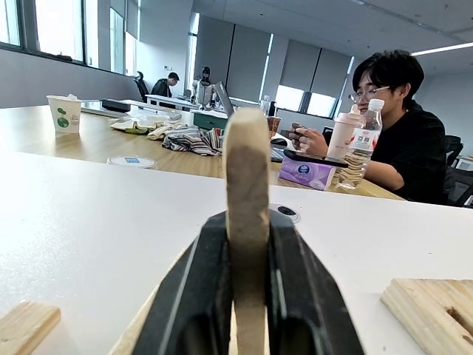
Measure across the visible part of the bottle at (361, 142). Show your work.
Physical size ≈ 6.0 cm
Edge pixels: (351, 139), (374, 147)
Size in the image = √((374 - 351)² + (147 - 139)²) = 24 px
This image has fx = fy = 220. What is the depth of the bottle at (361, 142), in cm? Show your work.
Depth = focal length × physical size / size in the image = 220 × 6.0 / 24 = 55.0 cm
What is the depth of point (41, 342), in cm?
12.6
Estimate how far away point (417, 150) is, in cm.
82.6
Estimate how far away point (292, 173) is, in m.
0.574
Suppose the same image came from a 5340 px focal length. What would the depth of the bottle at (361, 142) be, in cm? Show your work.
Depth = focal length × physical size / size in the image = 5340 × 6.0 / 24 = 1335.0 cm
